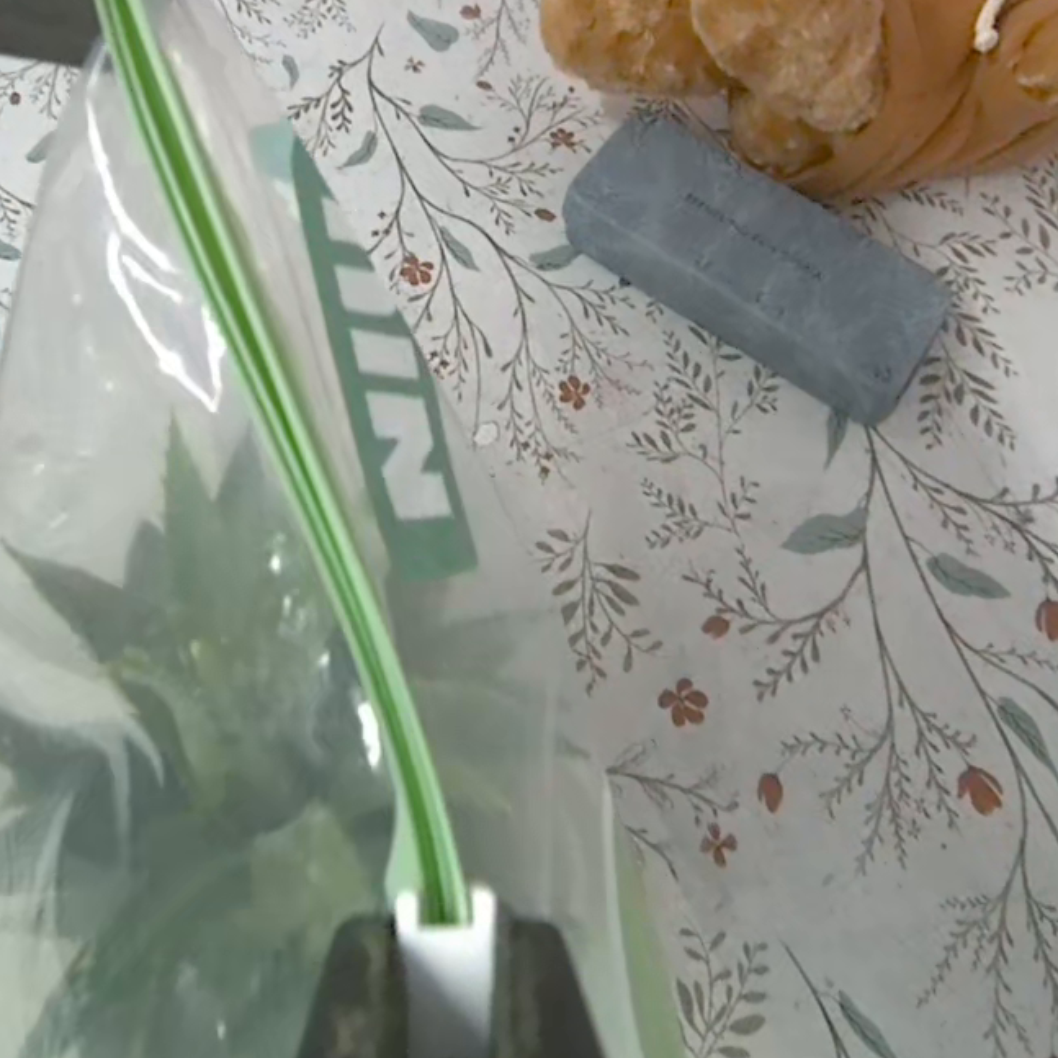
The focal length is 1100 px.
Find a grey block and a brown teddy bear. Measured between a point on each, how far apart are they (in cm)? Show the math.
Grey block: pixel (741, 252), depth ≈ 47.2 cm
Brown teddy bear: pixel (905, 62), depth ≈ 44.8 cm
Difference in the image plane ≈ 9.2 cm
Depth difference = 47.2 − 44.8 = 2.4 cm
Straight-line distance = √(difference in the image plane² + depth difference²) = √(9.2² + 2.4²) = 9.5 cm
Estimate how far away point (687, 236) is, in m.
0.477
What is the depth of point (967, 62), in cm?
45.7
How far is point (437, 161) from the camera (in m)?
0.539
